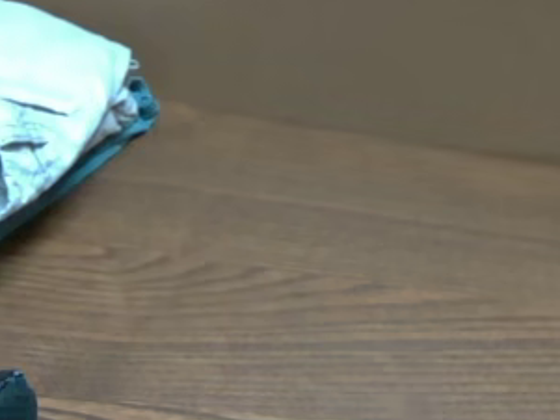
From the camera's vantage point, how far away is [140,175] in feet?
1.593

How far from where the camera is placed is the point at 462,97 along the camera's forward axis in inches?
23.93

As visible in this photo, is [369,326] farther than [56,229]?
No

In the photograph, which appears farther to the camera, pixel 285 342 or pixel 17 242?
pixel 17 242

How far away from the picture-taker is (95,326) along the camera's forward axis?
342 millimetres

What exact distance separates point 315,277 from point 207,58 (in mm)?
278

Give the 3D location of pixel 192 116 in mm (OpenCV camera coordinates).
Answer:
(-84, -92, 595)

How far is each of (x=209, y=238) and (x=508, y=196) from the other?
0.995 ft

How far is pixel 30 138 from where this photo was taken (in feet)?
1.124

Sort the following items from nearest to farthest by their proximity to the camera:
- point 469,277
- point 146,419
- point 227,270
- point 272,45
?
point 146,419, point 227,270, point 469,277, point 272,45

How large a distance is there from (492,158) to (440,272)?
245mm

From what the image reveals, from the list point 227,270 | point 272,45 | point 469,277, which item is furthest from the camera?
point 272,45

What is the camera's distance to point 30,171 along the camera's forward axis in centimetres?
33.6

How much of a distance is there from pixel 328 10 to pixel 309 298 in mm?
296

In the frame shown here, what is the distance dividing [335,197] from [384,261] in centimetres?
8.6

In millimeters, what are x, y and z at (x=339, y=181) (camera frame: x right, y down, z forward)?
(53, -26, 533)

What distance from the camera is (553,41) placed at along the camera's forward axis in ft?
1.882

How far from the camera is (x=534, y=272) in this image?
1.511 ft

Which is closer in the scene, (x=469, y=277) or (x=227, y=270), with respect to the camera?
(x=227, y=270)

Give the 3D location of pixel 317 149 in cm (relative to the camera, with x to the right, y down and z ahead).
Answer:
(3.7, -5.9, 58.2)

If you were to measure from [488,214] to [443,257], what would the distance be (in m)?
0.096

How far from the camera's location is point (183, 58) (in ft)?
1.926

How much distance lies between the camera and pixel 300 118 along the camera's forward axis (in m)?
0.623
